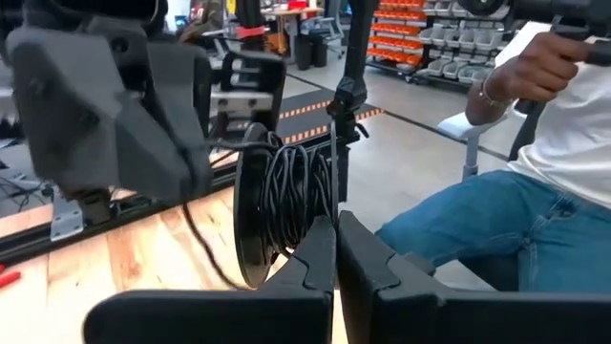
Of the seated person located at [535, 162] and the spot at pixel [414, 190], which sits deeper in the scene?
the spot at pixel [414, 190]
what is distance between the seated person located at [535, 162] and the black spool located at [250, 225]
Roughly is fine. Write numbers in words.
thirty-six inches
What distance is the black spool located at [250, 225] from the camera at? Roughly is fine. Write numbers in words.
five inches
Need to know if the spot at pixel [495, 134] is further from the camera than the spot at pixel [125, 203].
yes
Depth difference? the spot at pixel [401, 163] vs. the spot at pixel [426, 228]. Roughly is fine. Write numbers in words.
sixty inches
